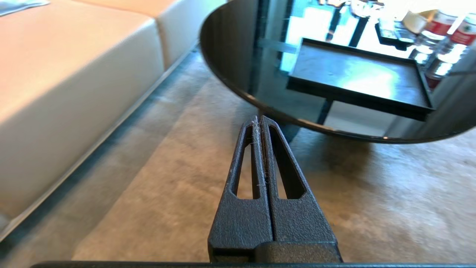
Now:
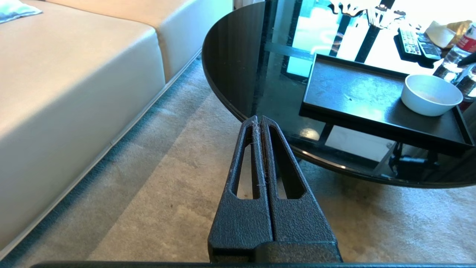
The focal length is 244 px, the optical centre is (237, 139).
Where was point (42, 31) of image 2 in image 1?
[50, 19]
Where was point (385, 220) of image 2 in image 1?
[369, 191]
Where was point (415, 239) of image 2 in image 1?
[395, 206]
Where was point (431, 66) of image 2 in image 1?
[405, 48]
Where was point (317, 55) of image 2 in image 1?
[303, 39]
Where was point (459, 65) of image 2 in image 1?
[429, 47]
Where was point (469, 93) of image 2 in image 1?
[436, 72]
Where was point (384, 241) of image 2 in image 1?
[367, 208]
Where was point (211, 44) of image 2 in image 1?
[207, 31]
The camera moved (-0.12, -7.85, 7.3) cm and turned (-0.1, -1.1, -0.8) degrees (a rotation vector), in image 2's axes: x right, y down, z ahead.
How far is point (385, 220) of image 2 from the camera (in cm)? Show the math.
Match in image 1: (369, 191)
Lens distortion: small
Without the rotation = (369, 191) rotated by (0.1, 1.1, 0.8) degrees = (374, 193)
Parallax in y = 193 - 220 = -27 px
Pixels from centre = 193 - 139 = 54 px
Depth = (focal length × move down - pixels from centre × move ahead) / parallax = (244 × (-7.85) - 54 × 7.3) / (-27) = (-1915.4 - 394.2) / (-27) = -2309.6 / (-27) = 85.5 cm
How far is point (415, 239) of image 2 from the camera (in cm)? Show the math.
Match in image 1: (395, 206)
Lens distortion: small
Without the rotation = (395, 206) rotated by (0.1, 1.1, 0.8) degrees = (401, 209)
Parallax in y = 209 - 239 = -30 px
Pixels from centre = 209 - 139 = 70 px
Depth = (focal length × move down - pixels from centre × move ahead) / parallax = (244 × (-7.85) - 70 × 7.3) / (-30) = (-1915.4 - 511) / (-30) = -2426.4 / (-30) = 80.9 cm
